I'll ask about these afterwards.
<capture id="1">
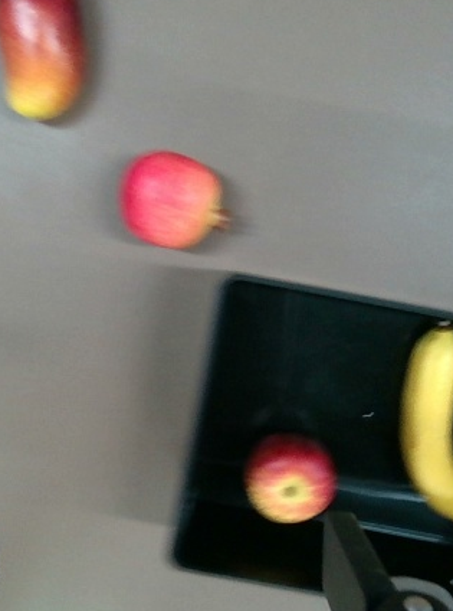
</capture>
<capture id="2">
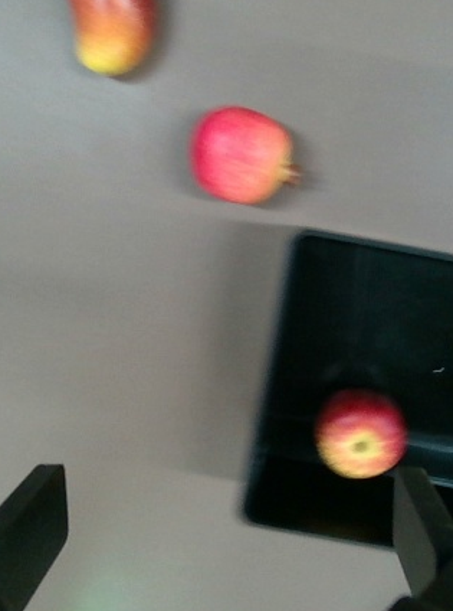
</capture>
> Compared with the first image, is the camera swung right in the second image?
no
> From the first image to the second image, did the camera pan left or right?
left
